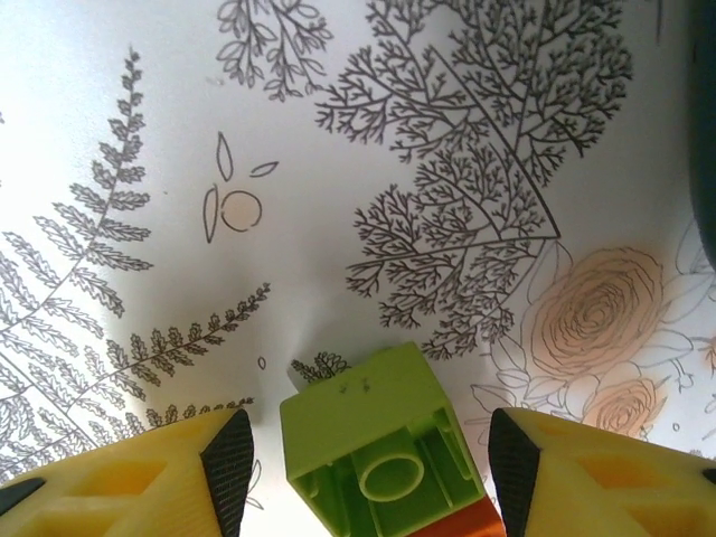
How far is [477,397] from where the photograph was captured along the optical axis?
112mm

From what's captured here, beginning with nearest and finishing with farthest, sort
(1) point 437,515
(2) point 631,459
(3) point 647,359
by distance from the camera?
(2) point 631,459, (1) point 437,515, (3) point 647,359

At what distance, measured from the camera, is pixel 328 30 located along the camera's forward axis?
0.223 feet

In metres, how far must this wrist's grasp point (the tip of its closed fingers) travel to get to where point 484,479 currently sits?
0.057

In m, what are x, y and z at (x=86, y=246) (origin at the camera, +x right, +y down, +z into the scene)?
(-0.047, -0.004, 0.073)

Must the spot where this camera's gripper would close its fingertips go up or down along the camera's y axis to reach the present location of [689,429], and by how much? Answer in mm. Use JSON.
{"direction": "down", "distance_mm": 19}

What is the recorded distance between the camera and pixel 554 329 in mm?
108

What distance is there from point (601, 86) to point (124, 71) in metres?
0.083

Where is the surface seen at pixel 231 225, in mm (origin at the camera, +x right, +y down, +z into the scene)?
(-23, -8, 78)

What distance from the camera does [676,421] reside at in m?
0.139

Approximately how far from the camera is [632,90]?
3.33 inches

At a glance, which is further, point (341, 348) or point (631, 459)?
point (341, 348)

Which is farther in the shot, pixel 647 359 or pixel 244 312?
pixel 647 359

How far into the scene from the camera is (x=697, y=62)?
0.081m

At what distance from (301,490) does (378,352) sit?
0.032 meters

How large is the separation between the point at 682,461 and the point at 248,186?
81mm

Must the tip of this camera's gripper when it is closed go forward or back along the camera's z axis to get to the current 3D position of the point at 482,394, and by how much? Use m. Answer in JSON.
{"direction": "forward", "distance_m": 0.018}

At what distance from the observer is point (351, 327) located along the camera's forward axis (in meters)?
0.093

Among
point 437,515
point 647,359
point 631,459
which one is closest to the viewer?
point 631,459

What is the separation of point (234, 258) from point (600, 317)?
90mm

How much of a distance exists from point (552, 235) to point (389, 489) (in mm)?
64

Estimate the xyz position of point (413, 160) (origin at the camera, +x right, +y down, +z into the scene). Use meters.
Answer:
(0.010, -0.020, 0.080)

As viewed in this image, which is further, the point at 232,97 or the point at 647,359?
the point at 647,359

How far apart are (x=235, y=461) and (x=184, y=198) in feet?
0.165

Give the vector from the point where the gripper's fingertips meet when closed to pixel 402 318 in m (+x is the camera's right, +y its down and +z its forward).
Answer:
(0.007, -0.024, 0.002)

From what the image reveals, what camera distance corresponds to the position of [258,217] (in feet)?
0.257

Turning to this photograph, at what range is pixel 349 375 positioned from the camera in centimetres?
9.1
